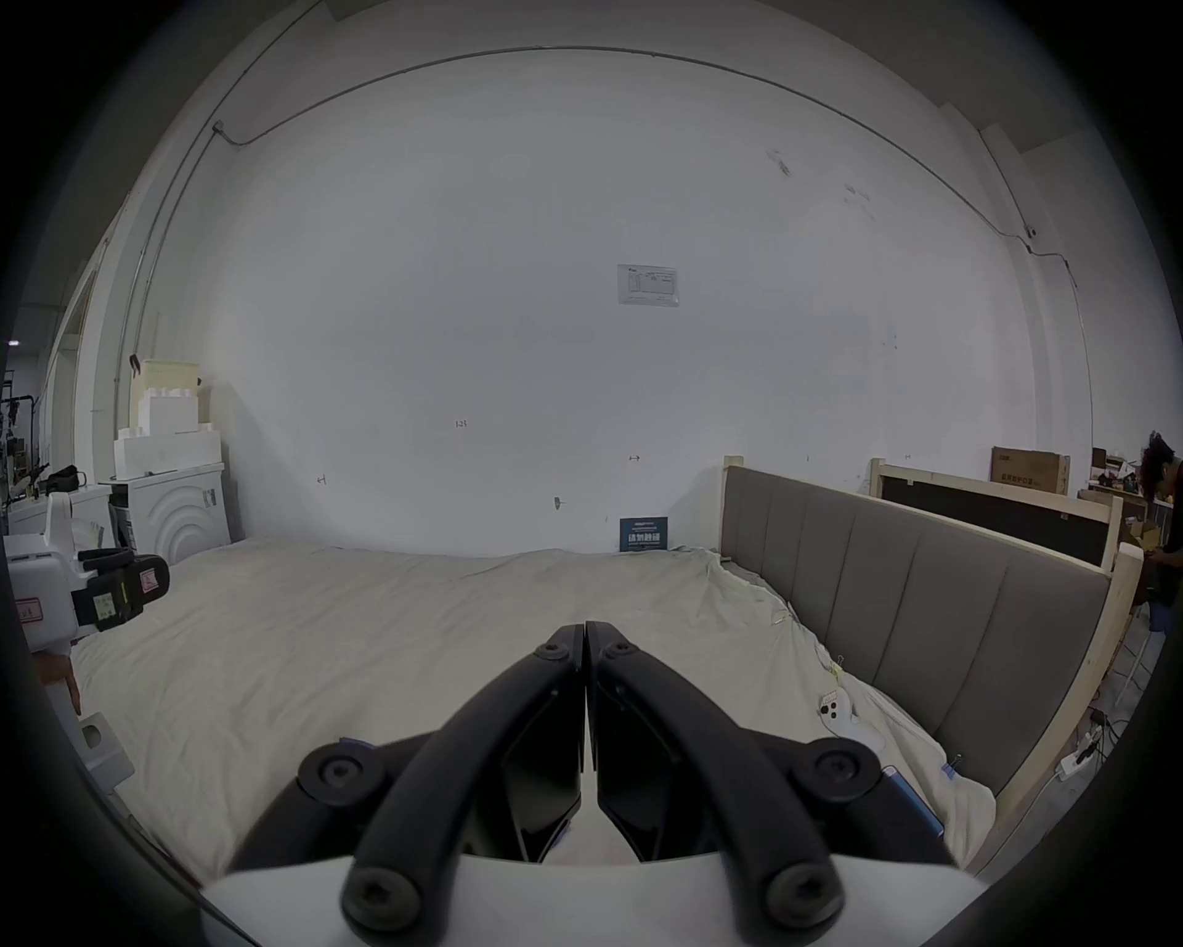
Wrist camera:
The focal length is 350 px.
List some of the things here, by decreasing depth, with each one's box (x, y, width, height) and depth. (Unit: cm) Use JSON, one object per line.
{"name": "dark blue sign", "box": [619, 517, 49, 35], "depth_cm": 125.2}
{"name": "white paper notice", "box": [617, 264, 62, 42], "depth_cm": 114.4}

